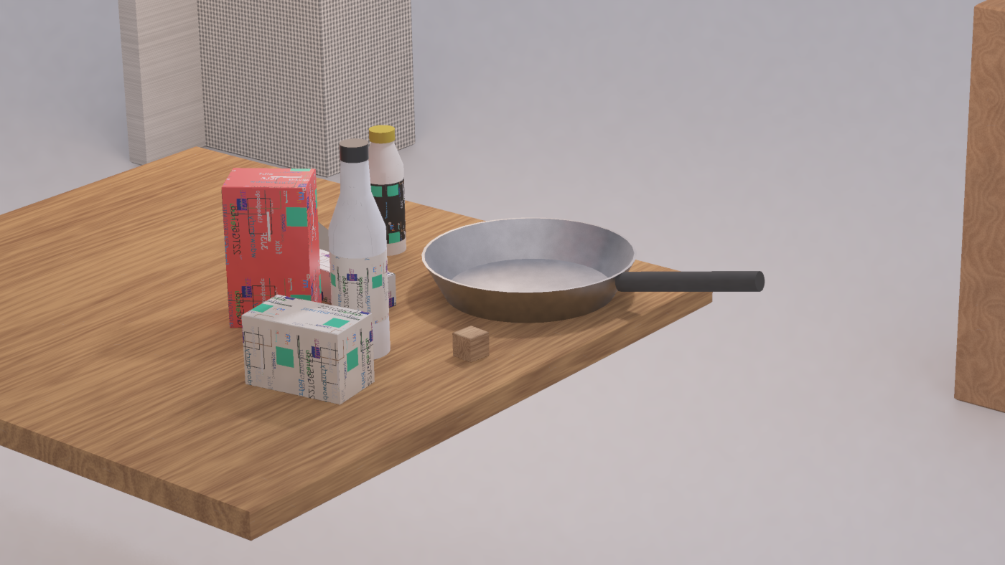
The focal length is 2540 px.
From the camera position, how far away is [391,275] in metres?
2.796

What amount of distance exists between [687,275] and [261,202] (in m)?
0.462

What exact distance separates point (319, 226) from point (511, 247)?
0.251 metres

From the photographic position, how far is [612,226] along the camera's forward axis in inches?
190.26

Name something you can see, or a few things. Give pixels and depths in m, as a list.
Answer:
- bottle (360,245): 2.621 m

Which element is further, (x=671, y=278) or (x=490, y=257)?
(x=490, y=257)

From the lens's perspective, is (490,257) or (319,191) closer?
(490,257)

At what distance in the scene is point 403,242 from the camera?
297.0cm

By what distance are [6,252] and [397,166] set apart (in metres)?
0.479

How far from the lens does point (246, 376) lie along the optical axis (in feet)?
8.561

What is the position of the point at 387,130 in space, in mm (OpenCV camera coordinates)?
(-133, -176, 2925)

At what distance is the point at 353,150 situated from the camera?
8.526 ft

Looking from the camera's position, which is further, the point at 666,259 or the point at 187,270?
the point at 666,259

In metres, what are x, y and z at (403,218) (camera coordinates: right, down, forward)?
(-0.115, -0.075, 2.961)

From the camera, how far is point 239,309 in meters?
2.750

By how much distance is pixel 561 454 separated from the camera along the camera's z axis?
12.733ft

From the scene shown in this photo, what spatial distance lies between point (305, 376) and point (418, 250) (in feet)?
1.439

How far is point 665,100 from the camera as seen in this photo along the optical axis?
18.343ft
